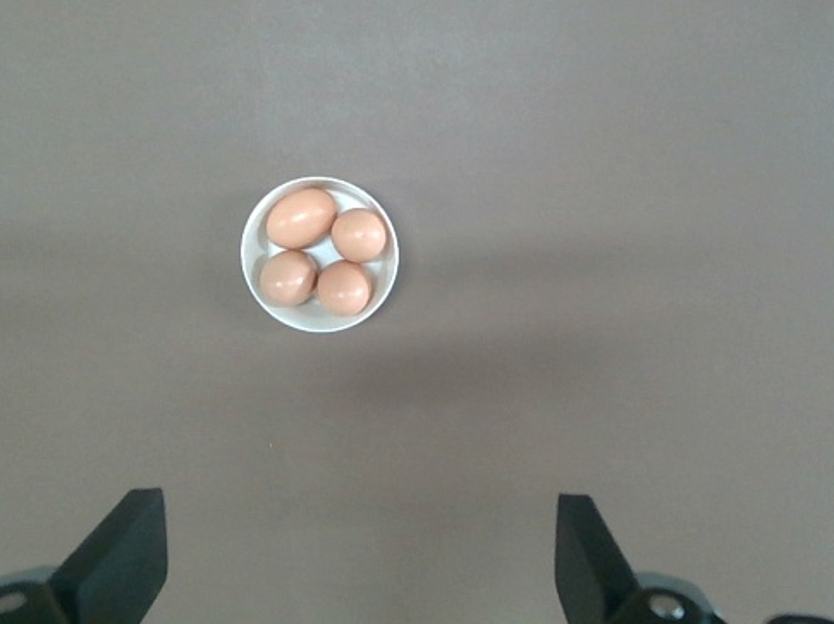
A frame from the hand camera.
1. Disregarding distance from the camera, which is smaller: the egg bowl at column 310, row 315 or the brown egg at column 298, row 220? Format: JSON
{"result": "brown egg"}
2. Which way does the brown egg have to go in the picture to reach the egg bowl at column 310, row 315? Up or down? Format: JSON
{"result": "down"}
